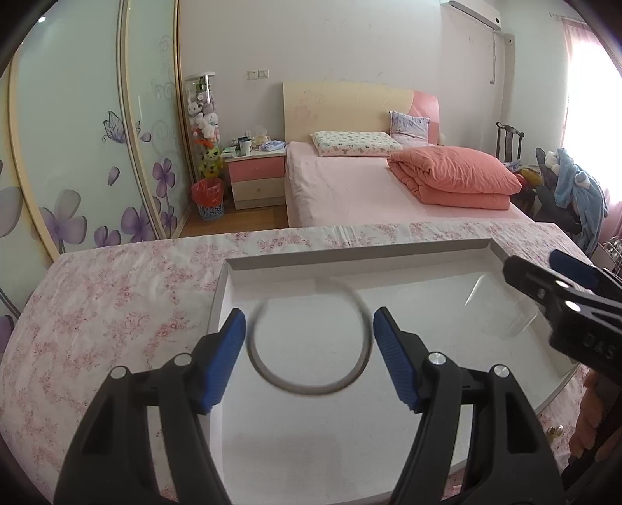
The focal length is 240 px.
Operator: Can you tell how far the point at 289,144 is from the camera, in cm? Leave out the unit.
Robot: 180.1
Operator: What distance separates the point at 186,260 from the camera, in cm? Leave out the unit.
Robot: 27.1
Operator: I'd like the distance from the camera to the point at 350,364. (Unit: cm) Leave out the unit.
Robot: 16.8
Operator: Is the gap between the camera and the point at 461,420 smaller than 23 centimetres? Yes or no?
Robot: Yes
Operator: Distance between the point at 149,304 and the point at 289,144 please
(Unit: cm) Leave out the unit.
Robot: 184.5
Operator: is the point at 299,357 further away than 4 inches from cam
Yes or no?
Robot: Yes
